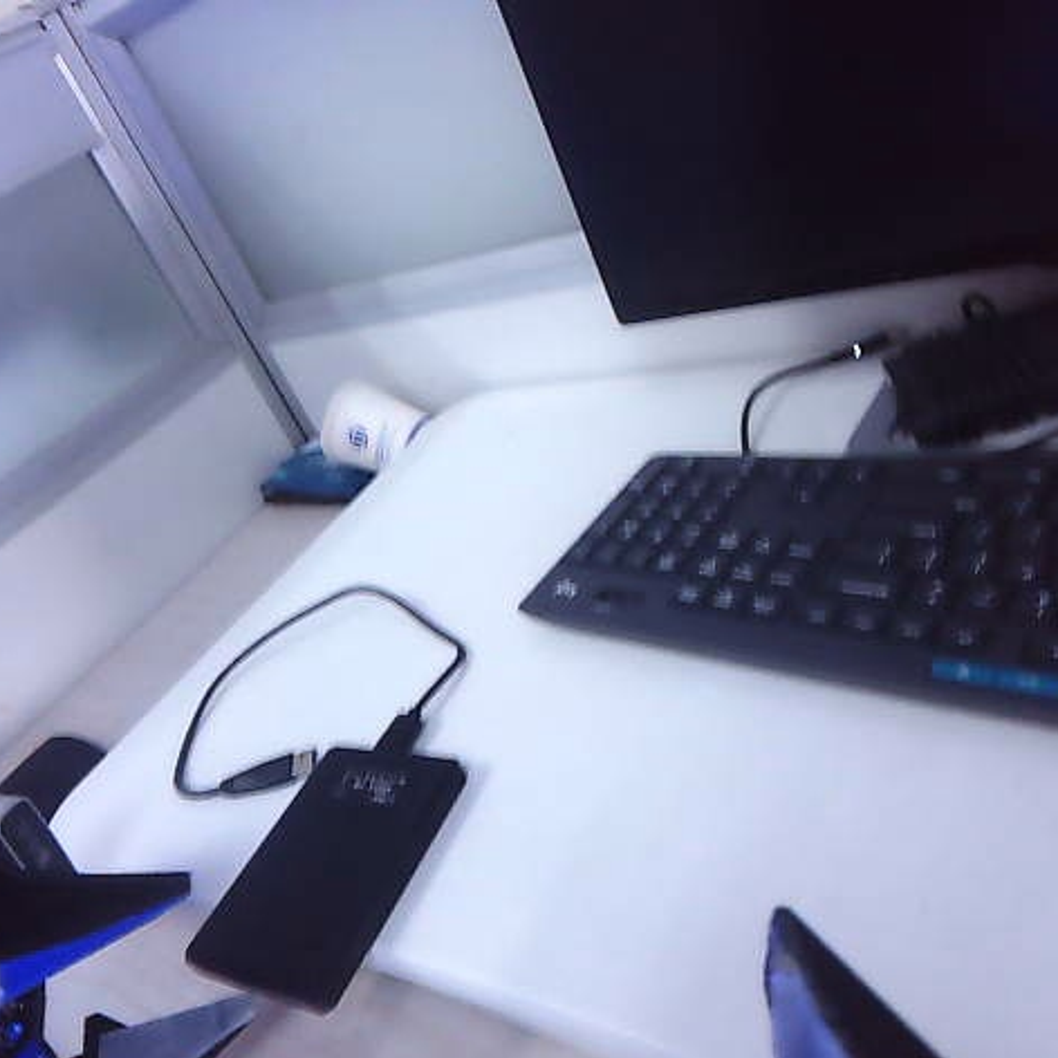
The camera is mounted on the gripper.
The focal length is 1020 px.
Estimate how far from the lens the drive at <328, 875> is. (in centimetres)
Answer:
It's about 43.0 cm away.
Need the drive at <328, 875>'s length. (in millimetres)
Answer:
Roughly 118 mm at its longest.
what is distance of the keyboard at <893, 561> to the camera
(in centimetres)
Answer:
Maybe 42.6 cm.
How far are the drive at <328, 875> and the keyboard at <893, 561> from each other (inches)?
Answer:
I'd say 10.6 in.
